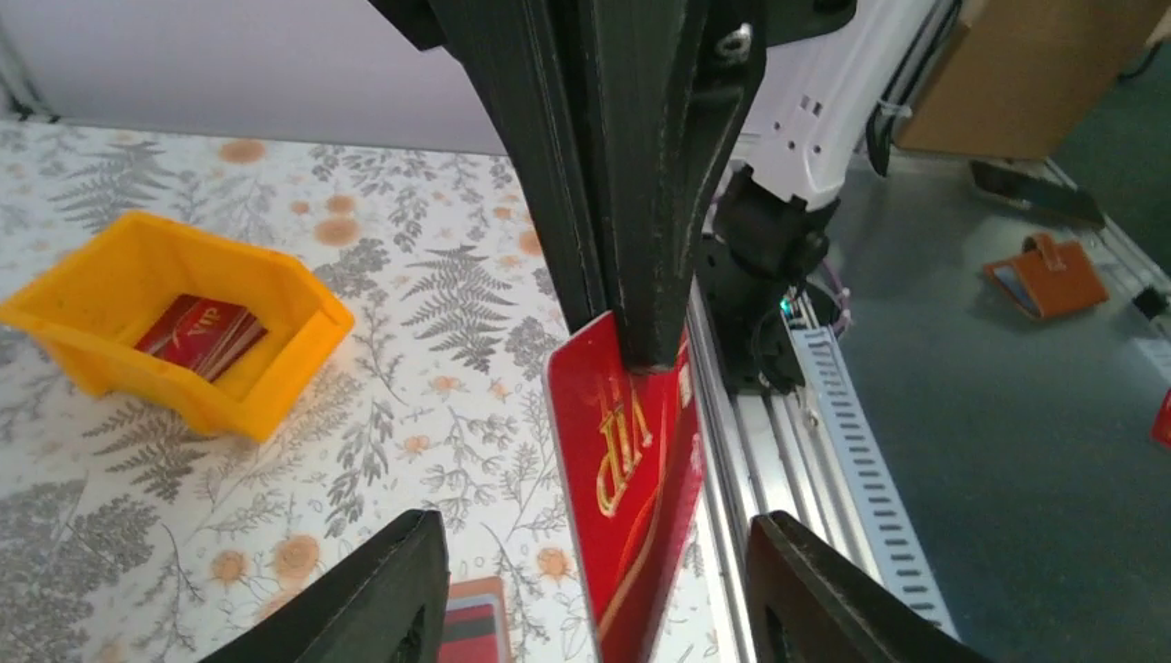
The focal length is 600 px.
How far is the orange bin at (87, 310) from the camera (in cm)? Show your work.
Actual size ≈ 12.5 cm
Opposite edges: (147, 398), (205, 232)
Apparent size = √((205 − 147)² + (398 − 232)²) = 176 px
Depth = focal length × actual size / apparent size = 600 × 12.5 / 176 = 42.6 cm
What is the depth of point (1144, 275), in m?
0.684
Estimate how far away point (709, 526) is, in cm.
42.8
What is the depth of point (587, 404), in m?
0.080
